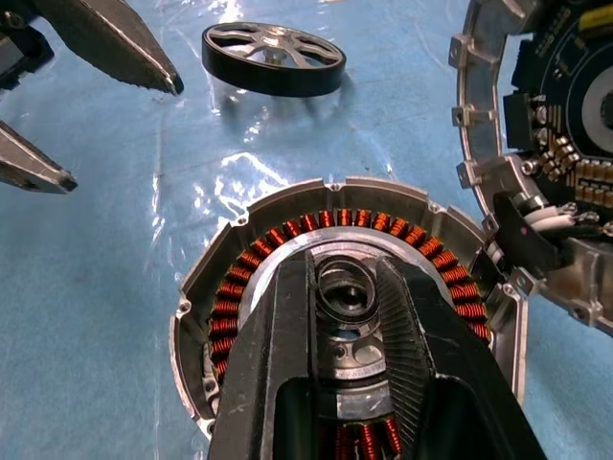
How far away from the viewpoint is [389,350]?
0.08m

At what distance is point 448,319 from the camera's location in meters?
0.07

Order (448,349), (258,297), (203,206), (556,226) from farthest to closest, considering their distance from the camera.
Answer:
(203,206)
(258,297)
(556,226)
(448,349)

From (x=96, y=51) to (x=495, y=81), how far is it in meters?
0.11

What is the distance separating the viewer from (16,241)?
0.554 feet

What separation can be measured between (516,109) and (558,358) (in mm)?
78

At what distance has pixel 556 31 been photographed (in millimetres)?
80

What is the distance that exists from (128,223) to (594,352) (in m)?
0.18

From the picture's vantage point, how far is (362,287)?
4.10 inches

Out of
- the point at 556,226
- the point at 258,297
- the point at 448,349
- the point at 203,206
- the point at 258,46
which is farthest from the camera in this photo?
the point at 258,46

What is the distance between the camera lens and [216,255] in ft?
0.38

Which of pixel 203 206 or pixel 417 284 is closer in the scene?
pixel 417 284

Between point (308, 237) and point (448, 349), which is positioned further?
point (308, 237)

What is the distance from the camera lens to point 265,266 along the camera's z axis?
0.11m

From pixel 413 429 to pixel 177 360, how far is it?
5.6 cm

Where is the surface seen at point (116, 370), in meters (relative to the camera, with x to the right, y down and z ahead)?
(-0.062, 0.046, 0.126)

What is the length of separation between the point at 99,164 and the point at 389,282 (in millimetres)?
176

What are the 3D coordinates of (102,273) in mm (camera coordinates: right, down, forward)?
(-81, 17, 153)

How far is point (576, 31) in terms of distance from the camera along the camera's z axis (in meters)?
0.08

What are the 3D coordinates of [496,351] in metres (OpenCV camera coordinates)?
(0.051, 0.031, 0.098)

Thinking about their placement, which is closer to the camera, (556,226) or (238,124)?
(556,226)

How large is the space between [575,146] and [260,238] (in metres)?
0.09

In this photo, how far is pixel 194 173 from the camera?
189 mm
